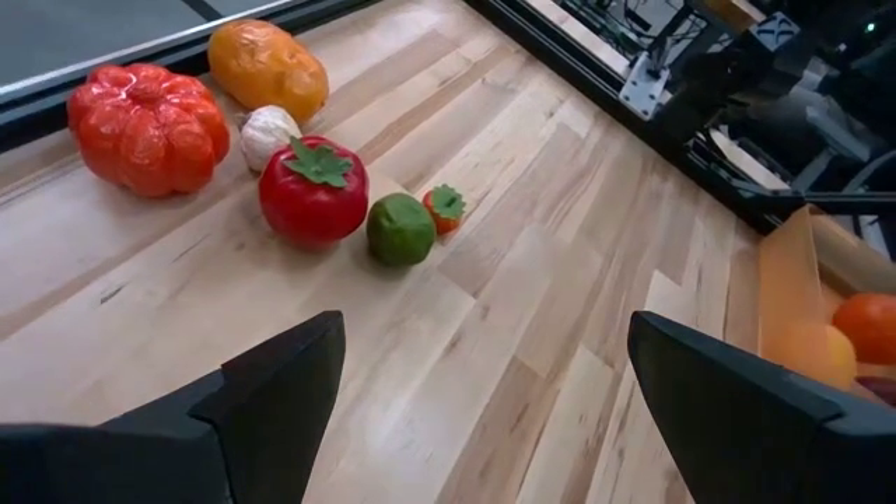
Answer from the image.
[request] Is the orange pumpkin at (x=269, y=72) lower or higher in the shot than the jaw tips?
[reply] higher
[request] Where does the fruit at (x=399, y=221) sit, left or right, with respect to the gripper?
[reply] left
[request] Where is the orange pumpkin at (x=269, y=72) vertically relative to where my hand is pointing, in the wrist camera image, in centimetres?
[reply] up: 6.9
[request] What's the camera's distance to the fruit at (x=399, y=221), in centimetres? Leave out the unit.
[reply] 29.8
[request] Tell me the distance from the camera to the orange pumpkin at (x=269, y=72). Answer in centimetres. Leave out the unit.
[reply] 31.2
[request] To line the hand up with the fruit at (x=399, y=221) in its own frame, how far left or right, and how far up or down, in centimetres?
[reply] left: 4.4 and down: 2.5
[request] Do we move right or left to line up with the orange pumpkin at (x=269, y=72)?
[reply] left
